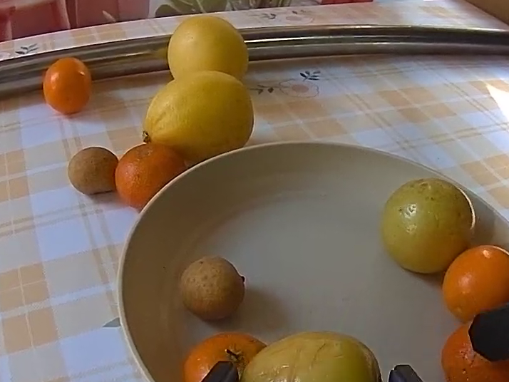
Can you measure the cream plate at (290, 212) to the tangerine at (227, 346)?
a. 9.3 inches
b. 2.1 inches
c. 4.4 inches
c
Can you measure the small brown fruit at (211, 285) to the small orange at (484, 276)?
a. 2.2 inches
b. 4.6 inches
b
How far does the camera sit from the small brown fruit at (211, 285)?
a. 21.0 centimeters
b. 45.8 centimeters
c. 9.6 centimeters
a
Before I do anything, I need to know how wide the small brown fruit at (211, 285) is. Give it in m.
0.026 meters.
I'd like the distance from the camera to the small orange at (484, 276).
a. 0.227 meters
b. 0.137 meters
a
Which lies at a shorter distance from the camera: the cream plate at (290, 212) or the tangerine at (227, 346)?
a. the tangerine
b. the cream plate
a
